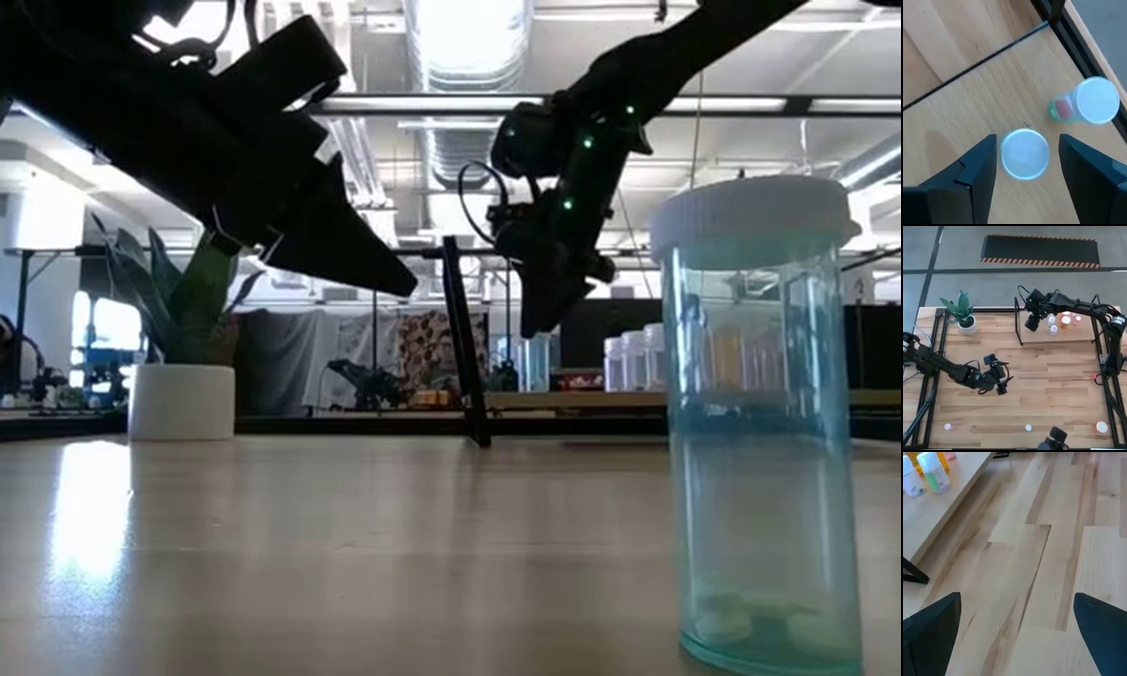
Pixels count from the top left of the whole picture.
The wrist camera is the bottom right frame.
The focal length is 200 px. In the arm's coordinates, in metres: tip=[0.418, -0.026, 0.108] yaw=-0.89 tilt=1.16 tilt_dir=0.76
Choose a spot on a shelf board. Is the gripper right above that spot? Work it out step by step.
Shelf board: pixel (917, 519)
Going straight down, the gripper lands at: (1032, 666)
Error right in the image ~ -0.151 m
Error up in the image ~ 0.210 m
Image right, in the arm's axes = (cos(yaw), sin(yaw)) = (cos(-0.89), sin(-0.89)) = (0.629, -0.777)
Image up, in the arm's axes = (-sin(yaw), cos(yaw)) = (0.777, 0.629)
Move = error right * image right + error up * image up = -0.151 * (0.629, -0.777) + 0.210 * (0.777, 0.629) = (0.068, 0.249) m
New position = tip + move = (0.418, -0.026) + (0.068, 0.249) = (0.486, 0.223) m
Distance to move = sqrt(0.068**2 + 0.249**2) = 0.258 m
Lined up (within 0.02 m)? 0.258 >= 0.02, so no
